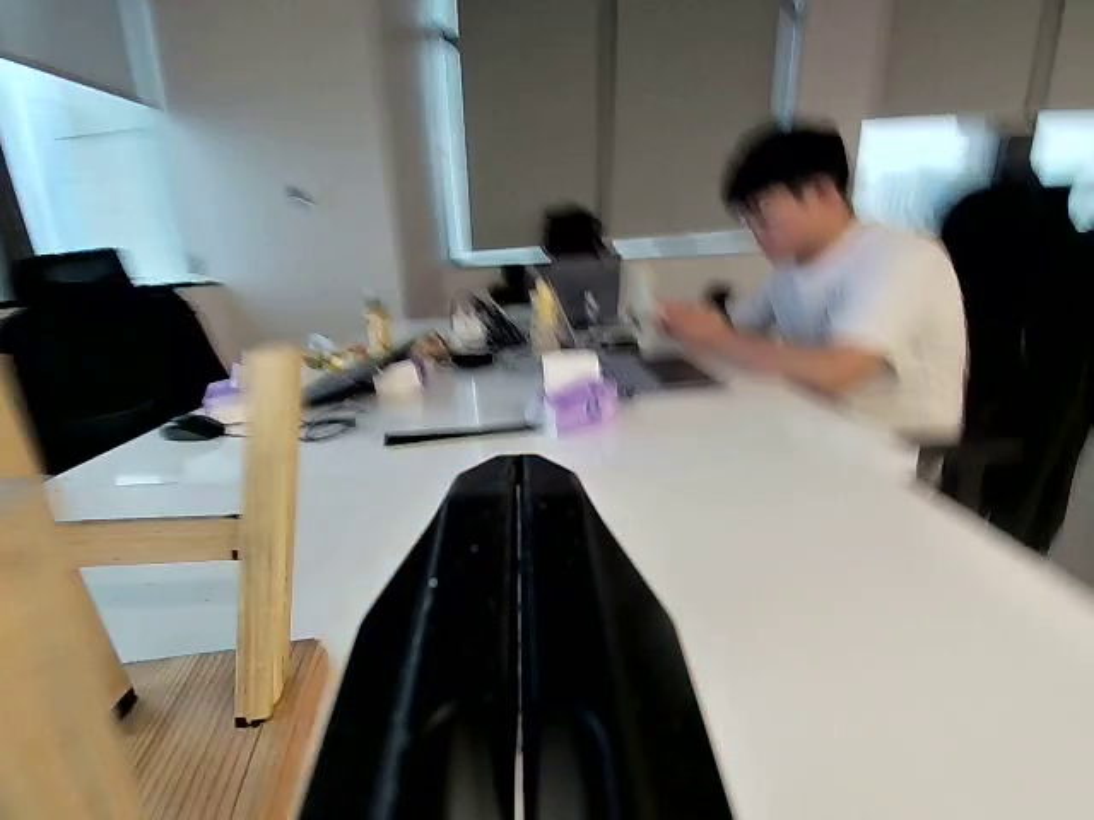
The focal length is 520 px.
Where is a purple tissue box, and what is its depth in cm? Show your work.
Position in the image: (583, 405)
Edge pixels: (547, 414), (617, 398)
Size in pixels = sqrt((617 - 547)^2 + (414 - 398)^2) = 72 px
Physical size: about 11.4 cm
Distance = focal length * physical size / size in pixels = 520 * 11.4 / 72 = 82.3 cm
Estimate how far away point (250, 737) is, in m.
0.287
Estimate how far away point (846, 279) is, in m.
1.031
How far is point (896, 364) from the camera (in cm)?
96.6
